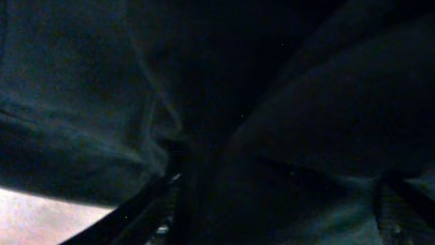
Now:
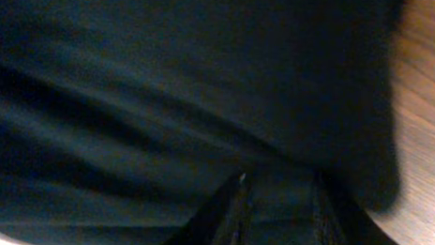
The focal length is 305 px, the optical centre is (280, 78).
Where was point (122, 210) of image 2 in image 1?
out of view
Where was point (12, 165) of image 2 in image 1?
out of view
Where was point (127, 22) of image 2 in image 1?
out of view
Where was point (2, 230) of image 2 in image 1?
out of view
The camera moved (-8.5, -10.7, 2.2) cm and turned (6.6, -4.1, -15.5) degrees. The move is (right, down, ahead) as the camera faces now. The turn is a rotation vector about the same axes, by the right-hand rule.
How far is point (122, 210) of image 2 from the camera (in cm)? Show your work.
Same point in image 1: out of view, so can't triangulate
Estimated depth ≈ 14.3 cm
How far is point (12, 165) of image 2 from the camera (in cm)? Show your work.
Same point in image 1: out of view, so can't triangulate
Estimated depth ≈ 15.2 cm
